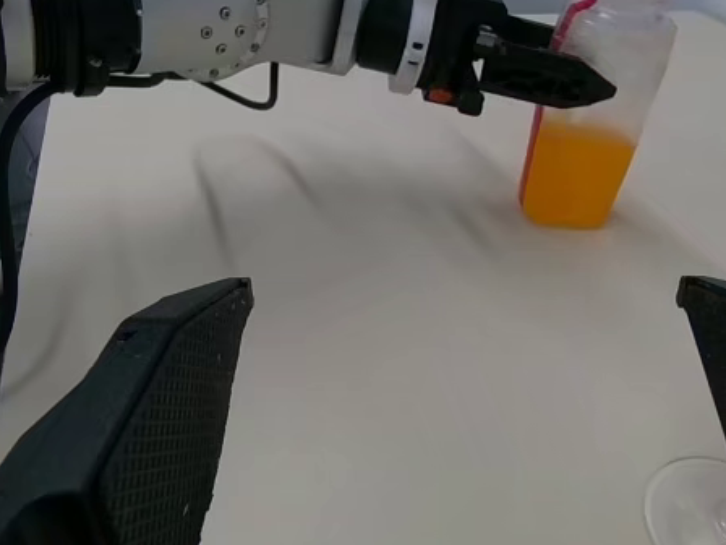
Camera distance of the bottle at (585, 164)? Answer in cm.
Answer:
36.4
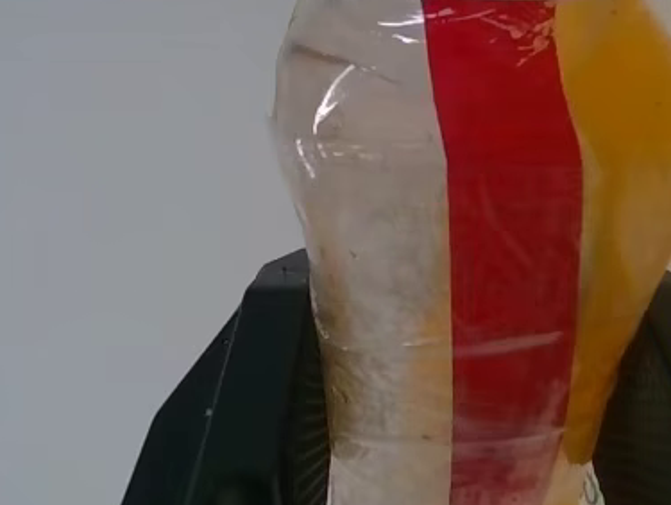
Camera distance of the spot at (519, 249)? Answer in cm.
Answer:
6.2
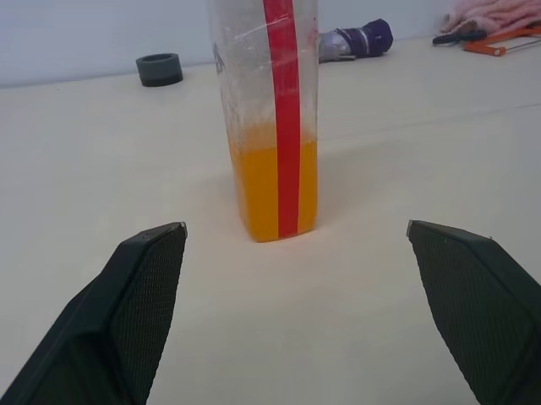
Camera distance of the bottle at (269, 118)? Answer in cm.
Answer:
16.5
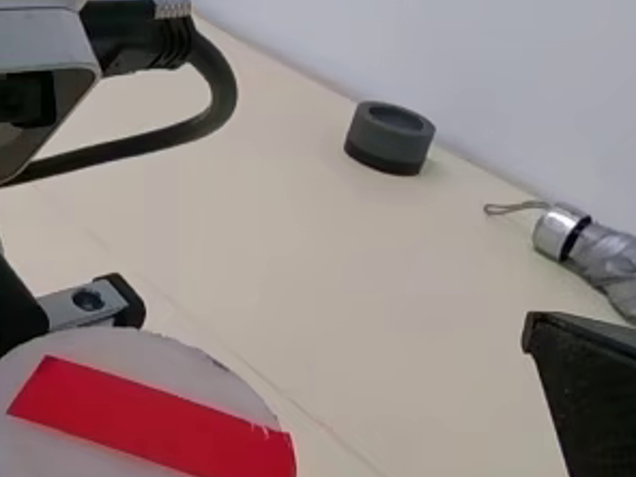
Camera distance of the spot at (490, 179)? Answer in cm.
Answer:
74.4
